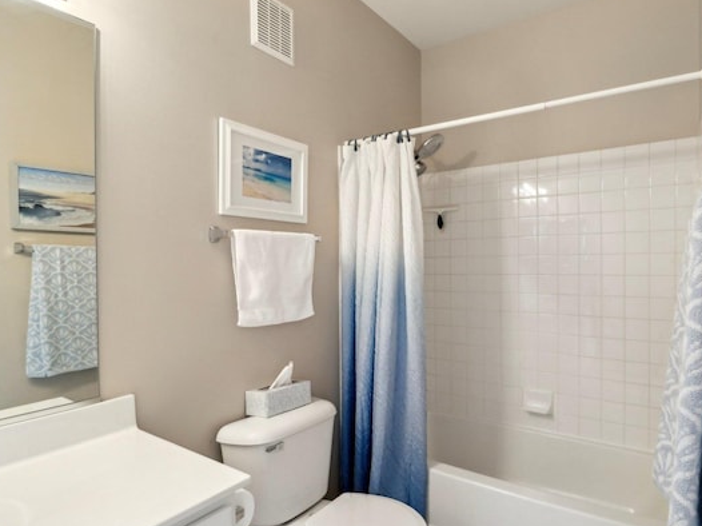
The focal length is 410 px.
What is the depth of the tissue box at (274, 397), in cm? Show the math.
Edges: (245, 406), (311, 393)
Real size ≈ 25.0 cm
Size in pixels = √((311 − 245)² + (406 − 393)²) = 67 px
Depth = focal length × real size / size in pixels = 410 × 25.0 / 67 = 153.0 cm
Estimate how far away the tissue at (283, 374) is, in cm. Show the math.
Edges: (293, 361), (270, 389)
Real size ≈ 14.1 cm
Size in pixels = √((293 − 270)² + (389 − 361)²) = 36 px
Depth = focal length × real size / size in pixels = 410 × 14.1 / 36 = 160.6 cm
